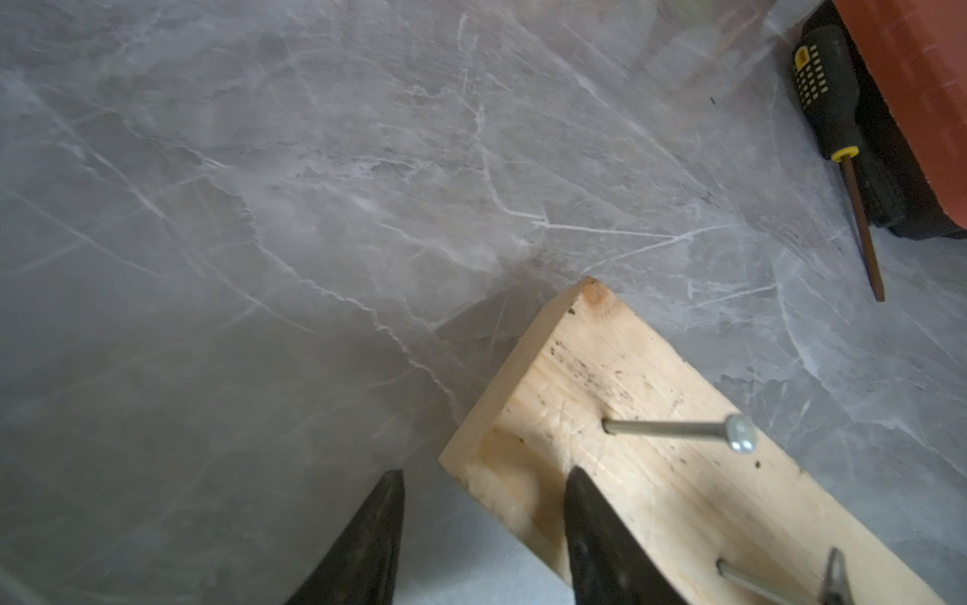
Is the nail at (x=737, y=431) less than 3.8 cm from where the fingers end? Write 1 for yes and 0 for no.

0

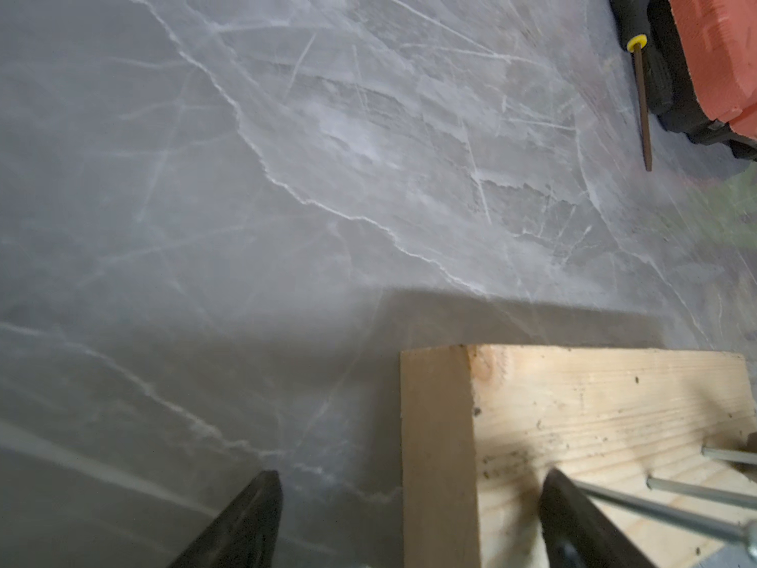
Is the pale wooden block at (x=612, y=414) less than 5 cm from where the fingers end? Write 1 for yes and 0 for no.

0

